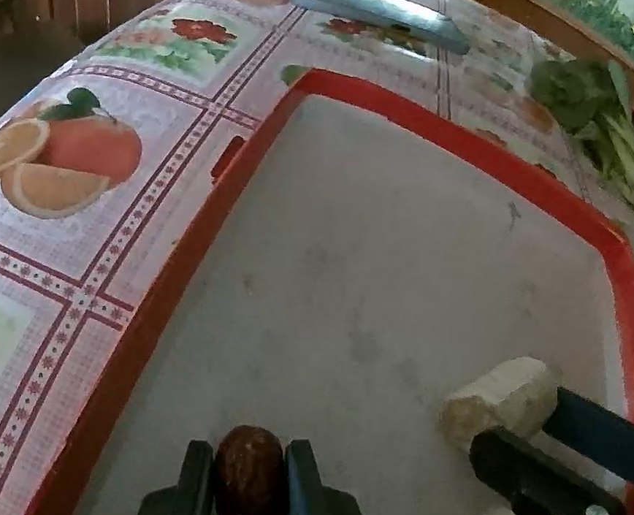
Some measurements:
**what is distance of the surface at (619, 237) to the camera**
21.3 centimeters from the camera.

**what is distance of the surface at (353, 261) to the camera**
17.7 centimeters from the camera.

**what is distance of the surface at (369, 161) to the camera**
21.9 centimeters from the camera.

**what is distance of the surface at (361, 69) to the camera**
28.7 centimeters from the camera.

**what is distance of the surface at (610, 334) to the camera**
19.9 centimeters from the camera.

**what is distance of the surface at (367, 97) to the camera**
21.4 centimeters from the camera.

**Check whether the distance from the camera to the surface at (463, 86) exceeds 80 centimeters. Write 1 for yes and 0 for no.**
0

